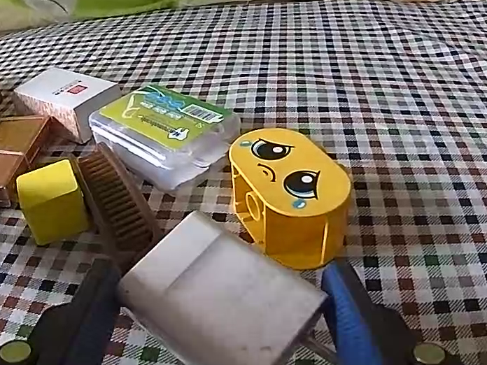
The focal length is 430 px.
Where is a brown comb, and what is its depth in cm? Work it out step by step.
Position in the image: (126, 225)
Edges: (93, 218), (141, 192)
Span in the image = √((141 − 93)² + (218 − 192)²) = 55 px
True span ≈ 2.5 cm
Distance = focal length × true span ÷ span in the image = 430 × 2.5 ÷ 55 = 19.5 cm
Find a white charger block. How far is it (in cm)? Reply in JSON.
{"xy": [231, 310], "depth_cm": 10.3}
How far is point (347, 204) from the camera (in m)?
0.157
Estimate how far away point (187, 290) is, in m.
0.108
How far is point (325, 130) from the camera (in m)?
0.247
